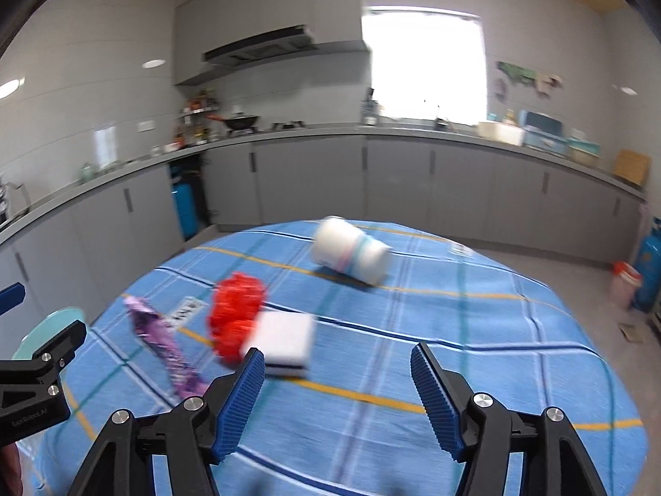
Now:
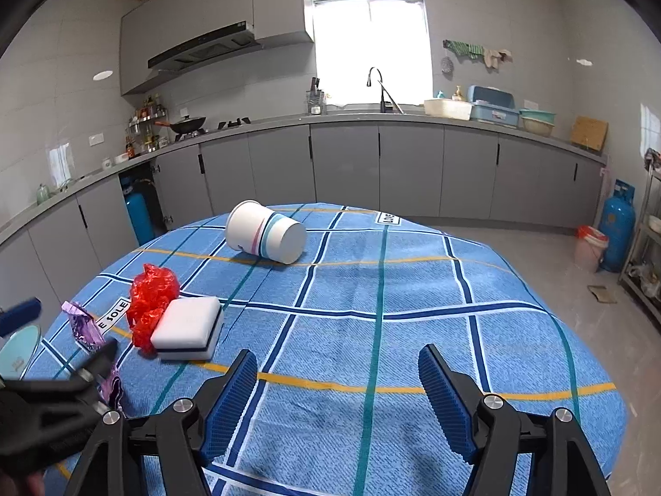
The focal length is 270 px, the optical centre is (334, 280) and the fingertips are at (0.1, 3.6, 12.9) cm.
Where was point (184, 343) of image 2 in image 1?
[282, 359]
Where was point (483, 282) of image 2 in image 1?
[548, 323]
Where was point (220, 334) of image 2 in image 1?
[314, 351]
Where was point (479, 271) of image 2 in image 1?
[544, 312]
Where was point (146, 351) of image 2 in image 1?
[232, 361]
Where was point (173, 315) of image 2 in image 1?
[268, 329]
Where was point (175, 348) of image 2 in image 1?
[271, 364]
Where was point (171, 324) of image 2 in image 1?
[268, 339]
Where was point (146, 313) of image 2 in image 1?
[234, 323]
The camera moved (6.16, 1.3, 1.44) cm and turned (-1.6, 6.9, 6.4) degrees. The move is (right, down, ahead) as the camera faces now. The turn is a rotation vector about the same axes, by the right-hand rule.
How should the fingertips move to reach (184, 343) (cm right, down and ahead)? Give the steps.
Same point in image 1: (282, 359)
Lens distortion: too large to triangulate
Estimated depth ≈ 18.8 cm
Right of the camera ≈ -12.0 cm
Down from the camera ≈ 5.0 cm
From the fingertips = (right, down, depth) - fingertips = (-12.0, 5.0, 18.8) - (0.1, 3.6, 12.9) = (-12.1, 1.4, 5.9) cm
If I closed now, would that point be between the fingertips? no
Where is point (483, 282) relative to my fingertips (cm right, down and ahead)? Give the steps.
Same point in image 1: (548, 323)
Lens distortion: too large to triangulate
Estimated depth ≈ 22.6 cm
Right of the camera ≈ 13.9 cm
Down from the camera ≈ 0.1 cm
From the fingertips = (right, down, depth) - fingertips = (13.9, 0.1, 22.6) - (0.1, 3.6, 12.9) = (13.8, -3.5, 9.7) cm
If I closed now, would that point be between the fingertips? no
